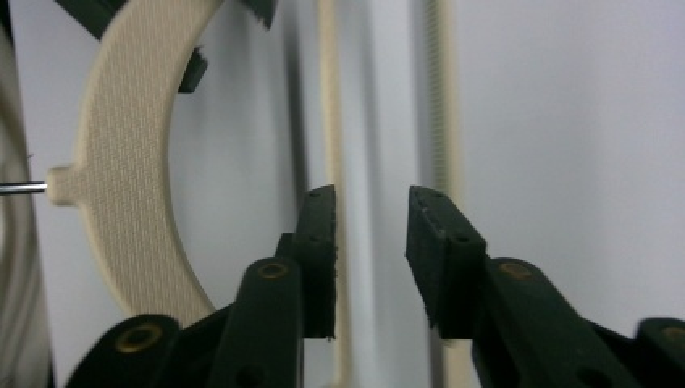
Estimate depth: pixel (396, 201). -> 15.1 cm.
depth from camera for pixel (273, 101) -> 15.4 cm.
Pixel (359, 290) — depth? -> 15.4 cm.
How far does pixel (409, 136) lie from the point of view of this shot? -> 15.0 cm.
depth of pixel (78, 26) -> 15.8 cm.
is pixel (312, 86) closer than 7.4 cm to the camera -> No.
